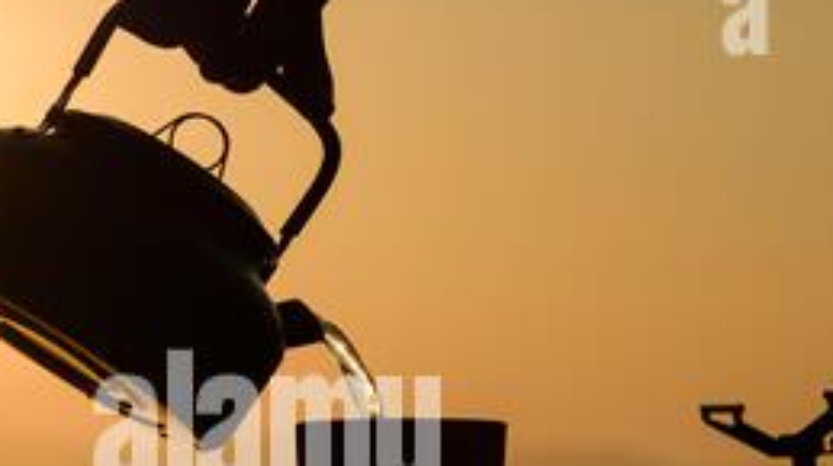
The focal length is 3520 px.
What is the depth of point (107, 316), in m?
1.38
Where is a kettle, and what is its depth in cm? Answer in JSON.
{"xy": [117, 255], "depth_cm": 138.0}
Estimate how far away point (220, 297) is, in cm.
139.7
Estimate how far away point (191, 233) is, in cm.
139.4
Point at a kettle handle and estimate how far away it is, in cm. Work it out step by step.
Pixel: (274, 85)
Edge pixels: (82, 53), (336, 181)
Apparent size = sqrt((336 - 82)**2 + (181 - 53)**2) = 284 px
Actual size ~ 12.3 cm
Distance = focal length * actual size / apparent size = 3520 * 12.3 / 284 = 152.5 cm
